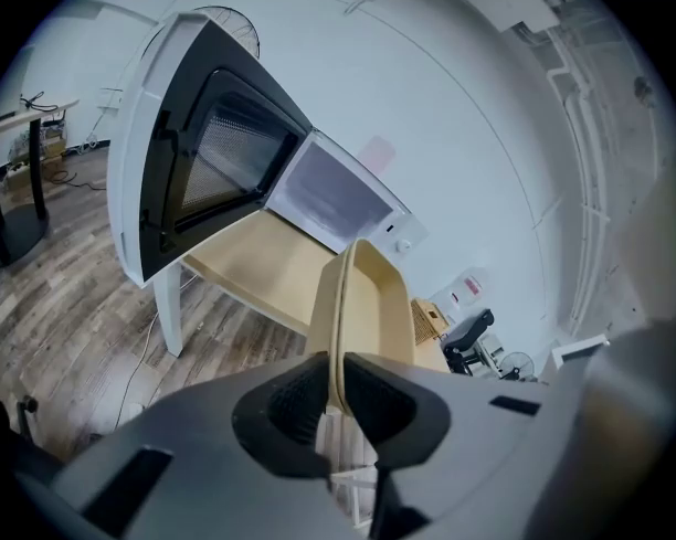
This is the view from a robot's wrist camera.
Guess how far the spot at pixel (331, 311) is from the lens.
12.3 centimeters
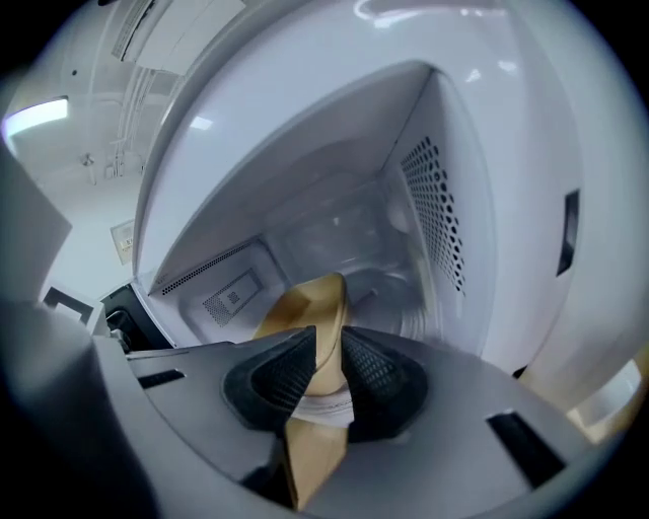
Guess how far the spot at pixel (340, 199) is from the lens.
27.9 centimeters
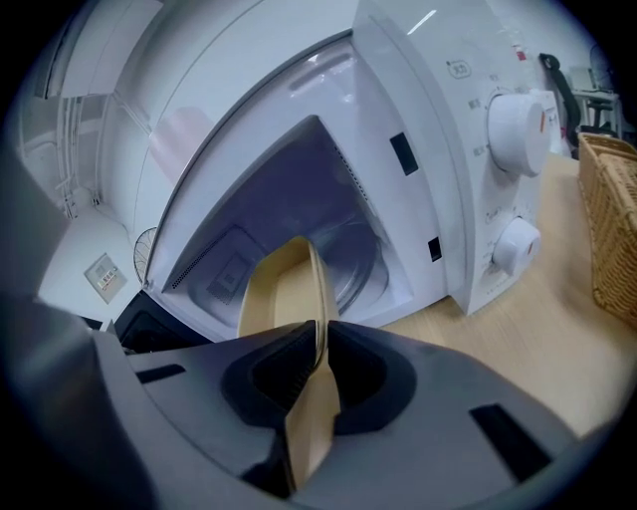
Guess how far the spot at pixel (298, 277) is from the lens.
19.3 centimeters
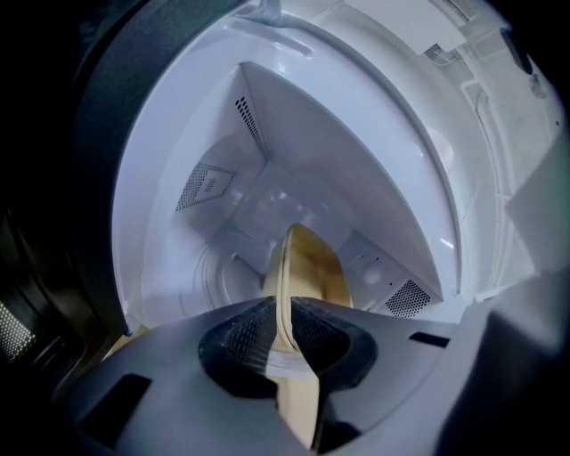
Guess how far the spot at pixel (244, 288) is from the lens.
20.4 centimeters
